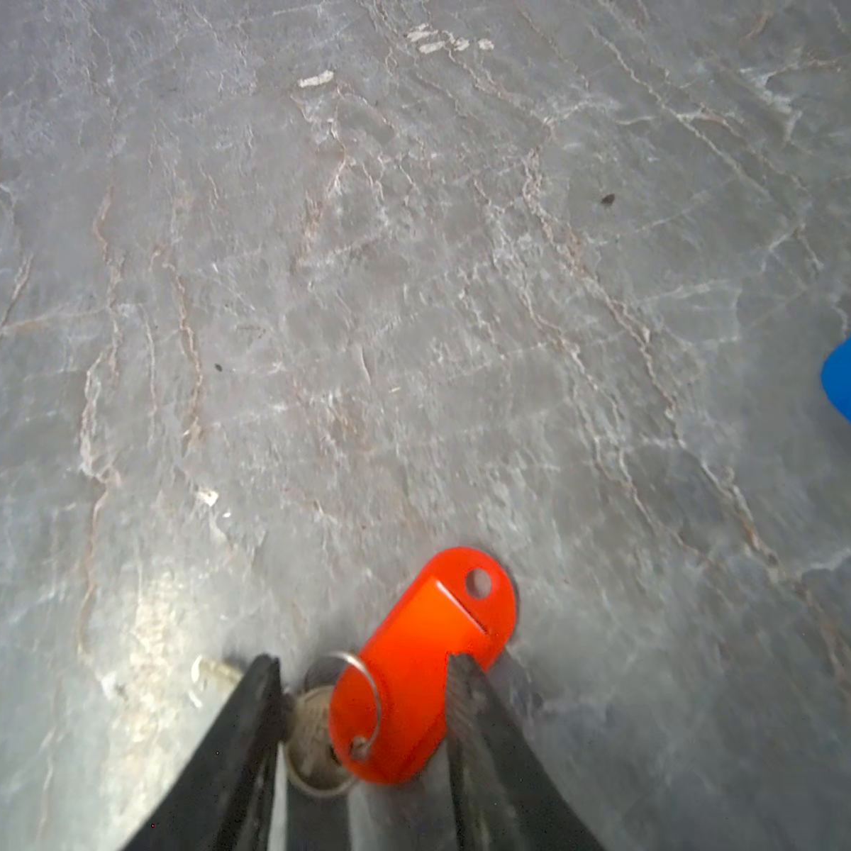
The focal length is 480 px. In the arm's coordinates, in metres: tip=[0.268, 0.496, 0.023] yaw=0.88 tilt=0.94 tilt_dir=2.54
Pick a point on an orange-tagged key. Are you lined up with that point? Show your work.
Orange-tagged key: pixel (313, 736)
Spot straight below the gripper: (358, 680)
Error right in the image ≈ -0.010 m
Error up in the image ≈ -0.010 m
Image right, in the arm's axes = (cos(yaw), sin(yaw)) = (cos(0.88), sin(0.88)) = (0.637, 0.771)
Image up, in the arm's axes = (-sin(yaw), cos(yaw)) = (-0.771, 0.637)
Move = error right × image right + error up × image up = -0.010 × (0.637, 0.771) + (-0.010) × (-0.771, 0.637) = (0.001, -0.014) m
New position = tip + move = (0.268, 0.496) + (0.001, -0.014) = (0.269, 0.482) m
Distance to move = √(0.001² + (-0.014)²) = 0.014 m
Lined up (within 0.02 m)? 0.014 < 0.02, so yes
